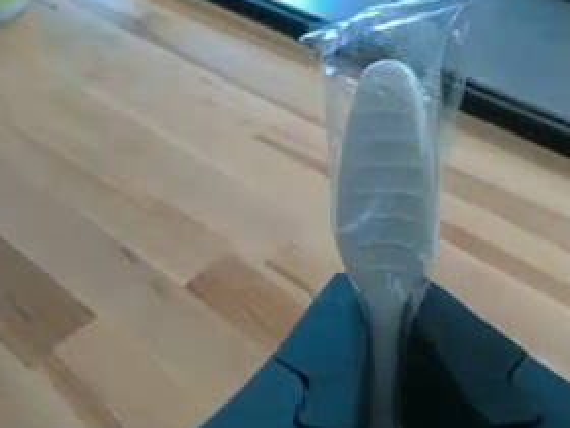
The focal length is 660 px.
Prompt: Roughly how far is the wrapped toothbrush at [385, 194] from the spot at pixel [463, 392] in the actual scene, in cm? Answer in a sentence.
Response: I get 3.7 cm.

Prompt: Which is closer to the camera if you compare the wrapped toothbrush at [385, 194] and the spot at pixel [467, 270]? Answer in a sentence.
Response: The wrapped toothbrush at [385, 194] is in front.

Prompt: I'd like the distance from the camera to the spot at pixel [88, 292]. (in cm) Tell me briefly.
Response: Looks like 37.8 cm.

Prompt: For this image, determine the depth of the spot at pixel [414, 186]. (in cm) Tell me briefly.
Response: Somewhere near 9.5 cm.

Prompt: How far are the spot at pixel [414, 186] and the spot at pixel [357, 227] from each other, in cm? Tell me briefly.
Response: About 1.0 cm apart.

